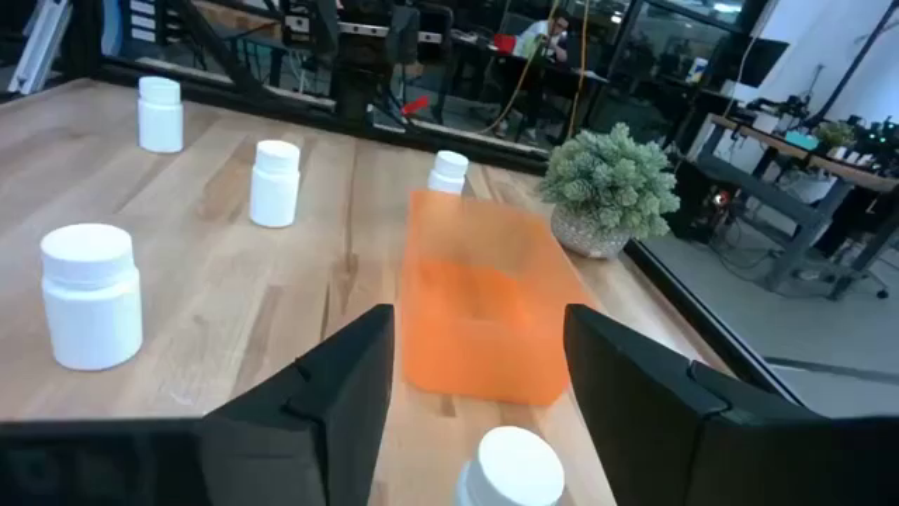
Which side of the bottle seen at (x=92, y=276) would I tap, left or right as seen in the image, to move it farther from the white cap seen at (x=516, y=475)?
Right
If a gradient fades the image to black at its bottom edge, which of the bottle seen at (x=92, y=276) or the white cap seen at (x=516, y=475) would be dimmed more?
The white cap
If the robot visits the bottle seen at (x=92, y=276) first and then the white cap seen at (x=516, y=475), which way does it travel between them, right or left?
Right
